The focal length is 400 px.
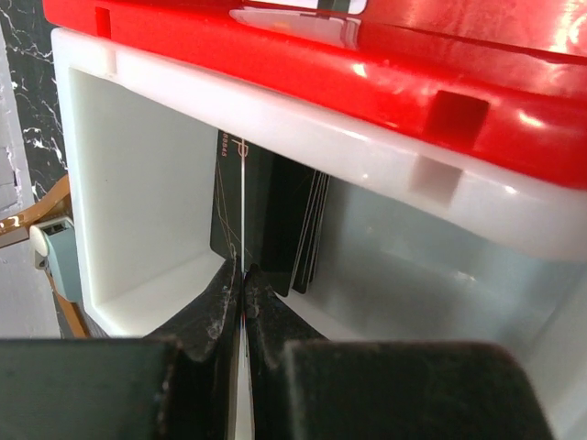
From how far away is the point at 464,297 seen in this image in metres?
0.149

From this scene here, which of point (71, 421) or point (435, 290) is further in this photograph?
point (435, 290)

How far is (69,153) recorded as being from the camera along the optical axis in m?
0.132

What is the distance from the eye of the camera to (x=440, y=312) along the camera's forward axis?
0.514 ft

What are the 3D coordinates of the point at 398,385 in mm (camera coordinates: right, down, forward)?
(8, 13, 32)

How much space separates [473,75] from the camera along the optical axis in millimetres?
57

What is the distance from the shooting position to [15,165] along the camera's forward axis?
389 mm

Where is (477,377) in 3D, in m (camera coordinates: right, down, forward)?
(0.015, 0.013, 0.033)

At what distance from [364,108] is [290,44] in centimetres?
1.7

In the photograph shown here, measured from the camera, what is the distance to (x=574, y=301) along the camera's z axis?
0.401ft

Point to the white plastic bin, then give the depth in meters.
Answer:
[134, 203], 0.156 meters

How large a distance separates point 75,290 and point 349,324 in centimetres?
23.5

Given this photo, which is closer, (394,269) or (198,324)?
(198,324)

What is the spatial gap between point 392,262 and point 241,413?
0.264 ft

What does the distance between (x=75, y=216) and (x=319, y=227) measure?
99 millimetres

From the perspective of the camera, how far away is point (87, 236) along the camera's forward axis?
0.481 feet

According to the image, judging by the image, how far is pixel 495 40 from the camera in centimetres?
11.6

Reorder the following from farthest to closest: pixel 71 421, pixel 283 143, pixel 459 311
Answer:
1. pixel 459 311
2. pixel 283 143
3. pixel 71 421
